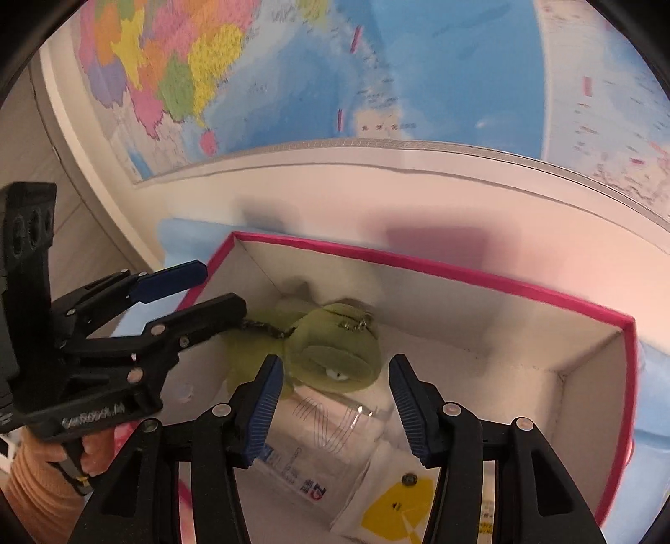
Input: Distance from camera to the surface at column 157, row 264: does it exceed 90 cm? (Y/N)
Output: Y.
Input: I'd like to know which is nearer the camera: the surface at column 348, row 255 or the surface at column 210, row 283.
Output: It looks like the surface at column 348, row 255 is nearer.
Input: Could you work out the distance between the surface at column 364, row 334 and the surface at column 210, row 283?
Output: ~12.2 cm
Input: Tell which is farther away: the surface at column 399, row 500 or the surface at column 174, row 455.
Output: The surface at column 399, row 500 is further away.
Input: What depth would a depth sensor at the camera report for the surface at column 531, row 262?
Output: 13.0 cm, roughly.
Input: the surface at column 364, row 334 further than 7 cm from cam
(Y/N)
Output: Y.
